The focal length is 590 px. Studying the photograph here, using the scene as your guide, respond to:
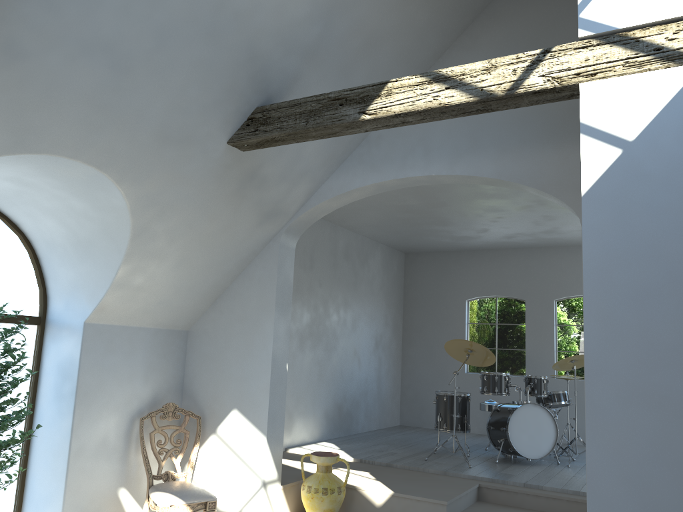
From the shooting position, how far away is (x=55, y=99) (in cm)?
322

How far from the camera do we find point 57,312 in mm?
4937

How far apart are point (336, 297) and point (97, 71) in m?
5.44

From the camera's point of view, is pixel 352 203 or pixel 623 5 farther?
pixel 352 203

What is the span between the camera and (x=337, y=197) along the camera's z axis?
522cm

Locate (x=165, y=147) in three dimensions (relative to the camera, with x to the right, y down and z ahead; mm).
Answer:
(-1160, -720, 3905)

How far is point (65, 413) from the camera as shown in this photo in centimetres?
469

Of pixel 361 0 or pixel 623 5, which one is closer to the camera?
pixel 623 5

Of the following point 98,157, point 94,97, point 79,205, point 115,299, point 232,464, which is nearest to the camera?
point 94,97

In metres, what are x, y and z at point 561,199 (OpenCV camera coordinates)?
(1.57, -0.41, 4.22)

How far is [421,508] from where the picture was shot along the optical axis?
5076 millimetres

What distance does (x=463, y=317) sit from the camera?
973 cm

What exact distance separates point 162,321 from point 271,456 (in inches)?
61.1

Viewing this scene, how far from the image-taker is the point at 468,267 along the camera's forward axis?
983 centimetres

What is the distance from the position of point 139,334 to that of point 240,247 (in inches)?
46.3

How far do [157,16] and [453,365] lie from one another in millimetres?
7713

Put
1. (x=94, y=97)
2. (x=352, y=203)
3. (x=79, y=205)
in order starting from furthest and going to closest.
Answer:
1. (x=352, y=203)
2. (x=79, y=205)
3. (x=94, y=97)

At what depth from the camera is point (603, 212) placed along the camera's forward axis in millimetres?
2869

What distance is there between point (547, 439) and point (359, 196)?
147 inches

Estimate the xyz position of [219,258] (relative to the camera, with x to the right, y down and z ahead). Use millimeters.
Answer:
(-1070, 20, 5171)

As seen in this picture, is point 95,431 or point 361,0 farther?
point 95,431

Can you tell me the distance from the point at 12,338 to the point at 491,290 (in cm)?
700
